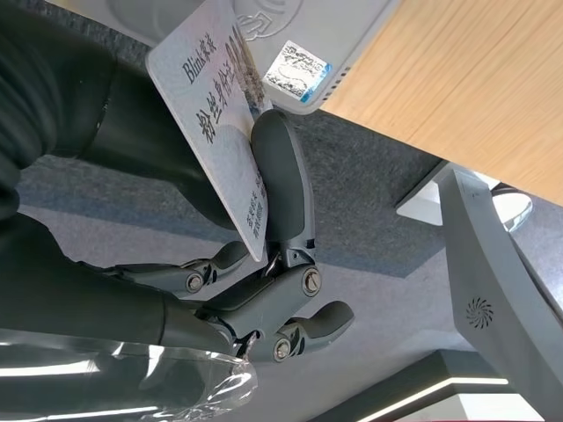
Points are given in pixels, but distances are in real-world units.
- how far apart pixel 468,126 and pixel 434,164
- approximately 115 centimetres
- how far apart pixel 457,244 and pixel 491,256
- approximately 10 centimetres
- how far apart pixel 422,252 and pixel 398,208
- approximately 45 centimetres
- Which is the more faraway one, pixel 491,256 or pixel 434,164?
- pixel 434,164
